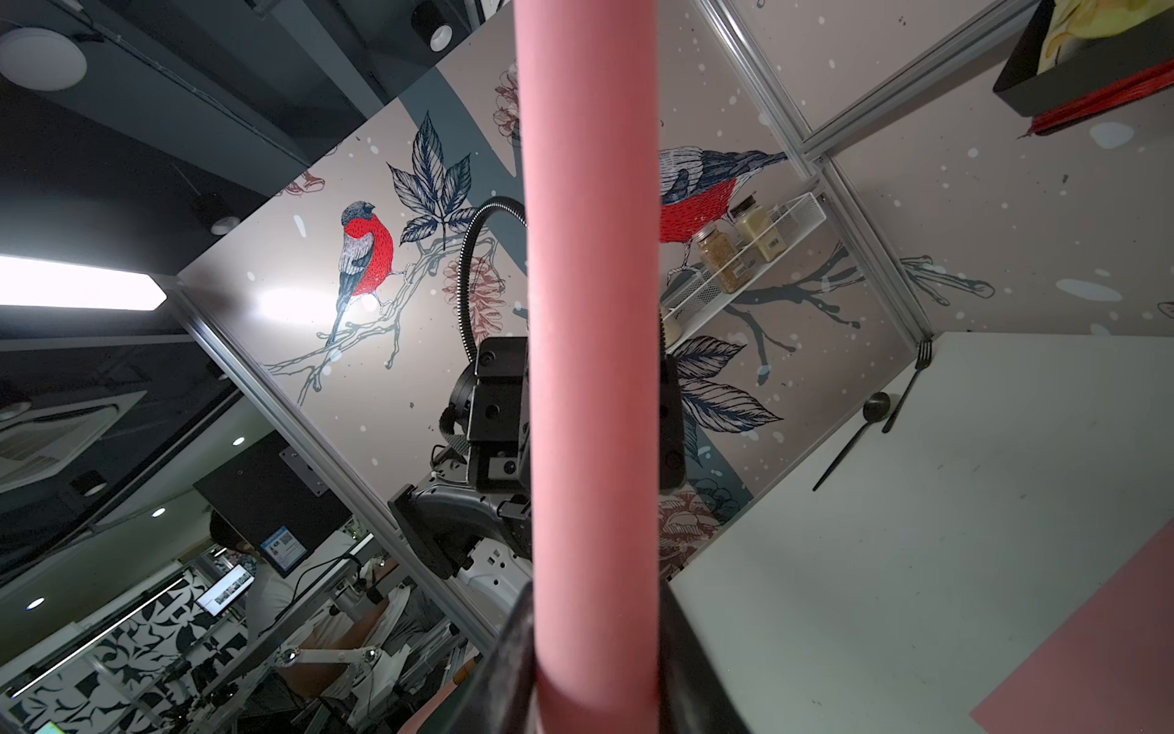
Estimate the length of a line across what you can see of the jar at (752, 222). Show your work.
True size ≈ 10.4 cm
Endpoints: (738, 204), (777, 255)
Apparent size = sqrt((777 - 738)^2 + (255 - 204)^2) = 64 px
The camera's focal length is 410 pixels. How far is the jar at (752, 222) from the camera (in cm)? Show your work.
Depth = focal length * true size / apparent size = 410 * 10.4 / 64 = 66.6 cm
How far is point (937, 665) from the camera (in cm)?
40.2
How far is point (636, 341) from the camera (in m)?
0.063
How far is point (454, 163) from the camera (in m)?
0.743
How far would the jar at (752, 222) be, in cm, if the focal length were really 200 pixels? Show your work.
Depth = focal length * true size / apparent size = 200 * 10.4 / 64 = 32.5 cm
